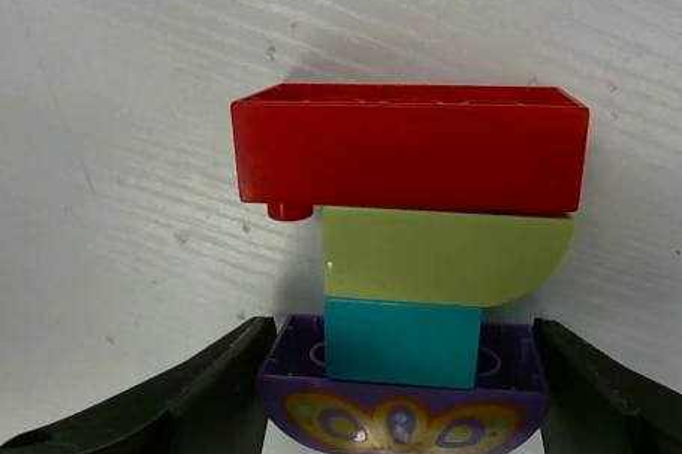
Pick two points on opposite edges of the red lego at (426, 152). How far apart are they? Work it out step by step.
Real size ≈ 6.3 cm
Opposite edges: (235, 152), (584, 152)
Size in pixels = 584 - 235 = 349 px
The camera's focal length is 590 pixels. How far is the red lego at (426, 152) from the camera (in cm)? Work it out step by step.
Depth = focal length · real size / size in pixels = 590 · 6.3 / 349 = 10.7 cm
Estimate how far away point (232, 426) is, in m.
0.10
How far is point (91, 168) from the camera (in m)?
0.14
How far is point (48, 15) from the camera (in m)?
0.13
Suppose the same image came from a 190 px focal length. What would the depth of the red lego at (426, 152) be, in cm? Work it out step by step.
Depth = focal length · real size / size in pixels = 190 · 6.3 / 349 = 3.4 cm
